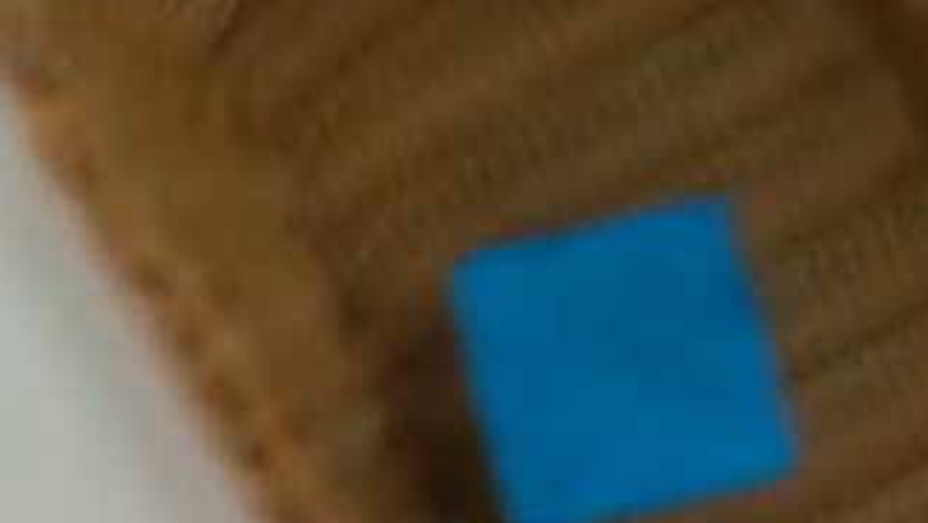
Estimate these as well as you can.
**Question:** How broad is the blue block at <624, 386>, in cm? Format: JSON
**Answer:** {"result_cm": 5}

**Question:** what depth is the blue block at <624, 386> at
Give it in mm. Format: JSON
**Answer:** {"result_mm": 305}

